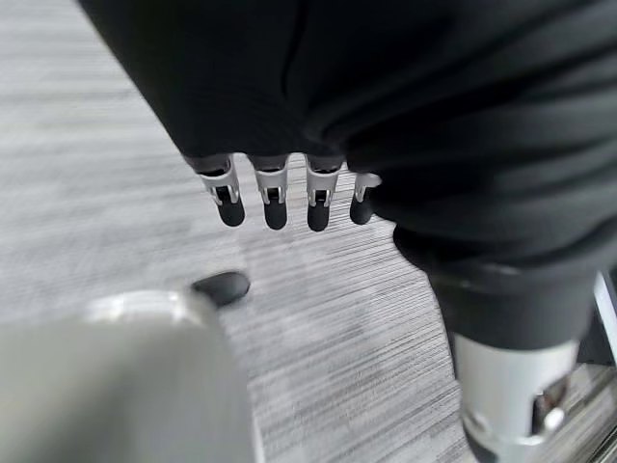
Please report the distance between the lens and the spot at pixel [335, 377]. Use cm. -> 66.0 cm.
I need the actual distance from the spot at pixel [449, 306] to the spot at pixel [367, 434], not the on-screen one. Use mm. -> 725 mm.
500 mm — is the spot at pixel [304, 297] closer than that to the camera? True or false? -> False.
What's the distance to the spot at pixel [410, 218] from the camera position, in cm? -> 7.1 cm.
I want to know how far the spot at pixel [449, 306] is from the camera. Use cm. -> 7.5 cm.
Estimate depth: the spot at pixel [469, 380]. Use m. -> 0.079 m.
